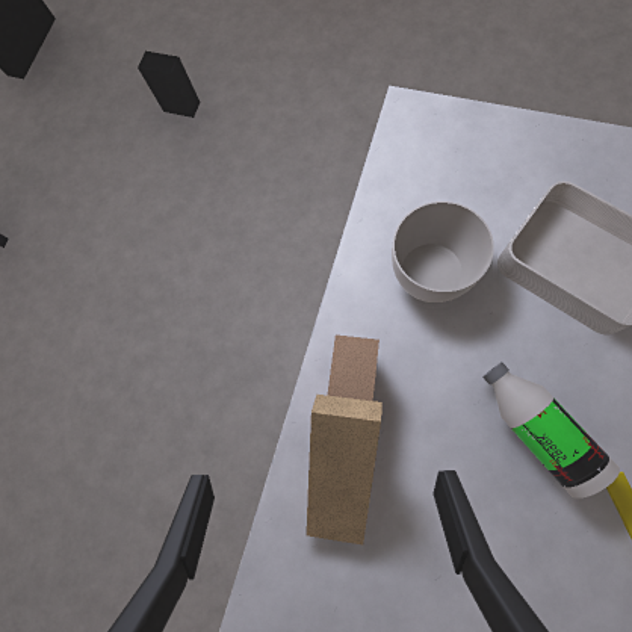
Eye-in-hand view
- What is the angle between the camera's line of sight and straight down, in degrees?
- 19°
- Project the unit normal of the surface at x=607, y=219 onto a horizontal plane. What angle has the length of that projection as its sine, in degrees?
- 89°
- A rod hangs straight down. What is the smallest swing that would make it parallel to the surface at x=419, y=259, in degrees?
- 90°
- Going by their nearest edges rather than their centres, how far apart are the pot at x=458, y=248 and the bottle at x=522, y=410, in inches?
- 3.9 inches
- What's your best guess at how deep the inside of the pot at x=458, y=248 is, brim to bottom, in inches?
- 3.0 inches
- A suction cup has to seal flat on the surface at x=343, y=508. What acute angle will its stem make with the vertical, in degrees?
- 40°
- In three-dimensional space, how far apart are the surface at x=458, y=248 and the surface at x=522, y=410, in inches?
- 9.4 inches
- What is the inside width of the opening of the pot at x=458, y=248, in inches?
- 4.6 inches
